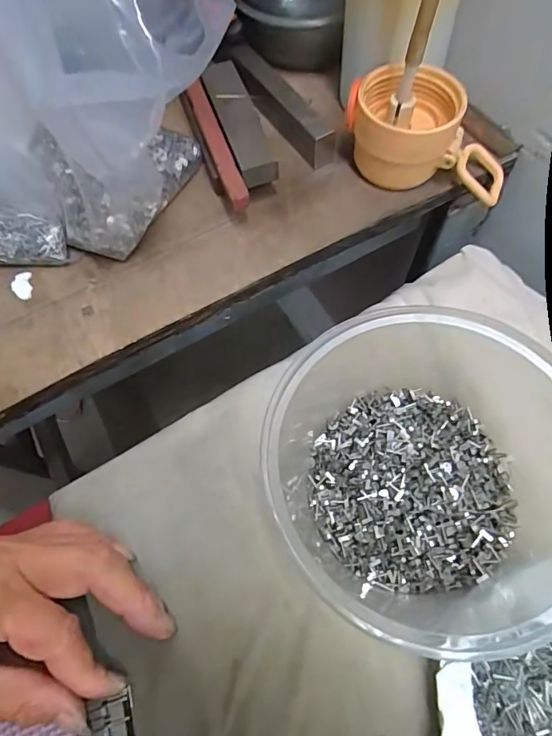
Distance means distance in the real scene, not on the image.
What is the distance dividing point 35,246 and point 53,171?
5.2cm

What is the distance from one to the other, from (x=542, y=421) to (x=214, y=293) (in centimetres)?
19.6

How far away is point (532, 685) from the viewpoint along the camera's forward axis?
0.673 ft

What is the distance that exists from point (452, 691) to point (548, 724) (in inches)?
1.80

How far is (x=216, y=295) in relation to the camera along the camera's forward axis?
0.279 meters

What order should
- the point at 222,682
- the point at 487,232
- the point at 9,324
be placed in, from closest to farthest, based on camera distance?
the point at 222,682 < the point at 9,324 < the point at 487,232

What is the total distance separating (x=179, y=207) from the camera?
308mm

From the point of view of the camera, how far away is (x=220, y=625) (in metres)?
0.224

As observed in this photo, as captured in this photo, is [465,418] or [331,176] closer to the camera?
[465,418]

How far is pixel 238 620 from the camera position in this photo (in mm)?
224

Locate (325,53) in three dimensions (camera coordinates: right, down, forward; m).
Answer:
(0.038, -0.239, 0.350)

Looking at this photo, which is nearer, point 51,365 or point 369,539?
point 369,539

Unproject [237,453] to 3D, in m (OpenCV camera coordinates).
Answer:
(-0.022, 0.049, 0.263)

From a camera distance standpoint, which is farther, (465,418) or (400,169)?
(400,169)

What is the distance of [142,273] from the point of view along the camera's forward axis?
292 millimetres

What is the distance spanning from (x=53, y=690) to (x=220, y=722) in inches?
2.91

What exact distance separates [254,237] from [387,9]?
0.151 metres

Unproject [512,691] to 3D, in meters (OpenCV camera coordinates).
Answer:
(0.106, 0.145, 0.205)

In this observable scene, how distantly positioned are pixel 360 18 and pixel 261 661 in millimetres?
373

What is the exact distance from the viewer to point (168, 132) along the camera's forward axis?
317 mm

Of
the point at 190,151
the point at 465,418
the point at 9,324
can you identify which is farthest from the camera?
the point at 190,151

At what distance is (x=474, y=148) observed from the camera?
0.983 ft

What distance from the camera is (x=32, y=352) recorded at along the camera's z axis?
0.882ft
